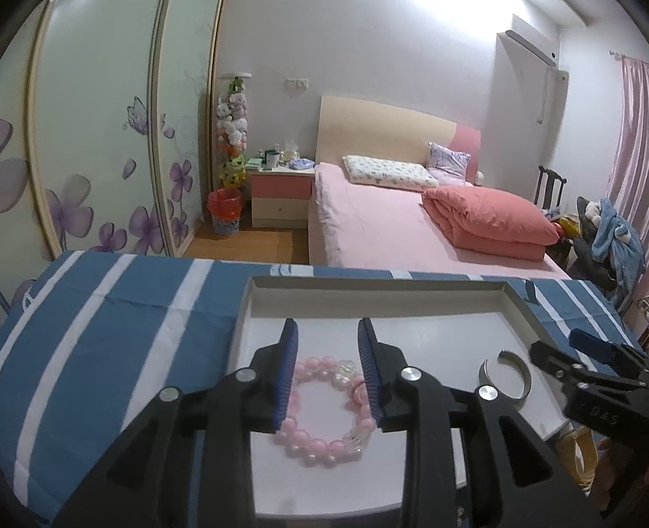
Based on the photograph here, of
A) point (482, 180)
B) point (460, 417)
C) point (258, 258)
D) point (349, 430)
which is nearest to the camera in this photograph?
point (460, 417)

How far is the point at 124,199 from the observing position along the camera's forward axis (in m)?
0.896

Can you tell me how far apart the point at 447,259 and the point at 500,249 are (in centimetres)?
35.6

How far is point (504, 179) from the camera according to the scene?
7.036 ft

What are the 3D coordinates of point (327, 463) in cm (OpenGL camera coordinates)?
(0.1, -13.6, -13.8)

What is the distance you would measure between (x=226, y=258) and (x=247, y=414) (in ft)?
5.363

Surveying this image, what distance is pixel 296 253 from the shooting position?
169.8 centimetres

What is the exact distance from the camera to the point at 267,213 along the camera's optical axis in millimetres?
1885

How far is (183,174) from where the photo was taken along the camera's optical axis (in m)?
1.463

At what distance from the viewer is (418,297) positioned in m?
0.276

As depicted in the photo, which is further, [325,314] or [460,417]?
[325,314]

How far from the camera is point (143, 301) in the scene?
0.240 metres

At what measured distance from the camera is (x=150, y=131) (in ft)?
3.217

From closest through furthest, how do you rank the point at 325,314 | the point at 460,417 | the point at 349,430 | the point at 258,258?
the point at 460,417 < the point at 349,430 < the point at 325,314 < the point at 258,258

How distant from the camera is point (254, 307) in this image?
24.9 cm

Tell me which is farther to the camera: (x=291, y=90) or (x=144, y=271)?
(x=291, y=90)

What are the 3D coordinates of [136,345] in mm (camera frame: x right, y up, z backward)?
(-183, -79, -193)

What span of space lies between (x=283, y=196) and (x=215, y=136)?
749 millimetres

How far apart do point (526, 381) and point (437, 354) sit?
0.113 metres

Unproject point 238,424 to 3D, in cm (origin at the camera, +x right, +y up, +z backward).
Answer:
(-2.2, -4.2, -5.5)

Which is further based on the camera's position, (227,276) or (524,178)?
(524,178)

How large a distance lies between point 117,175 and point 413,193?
5.650 ft

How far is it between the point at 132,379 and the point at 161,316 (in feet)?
0.264
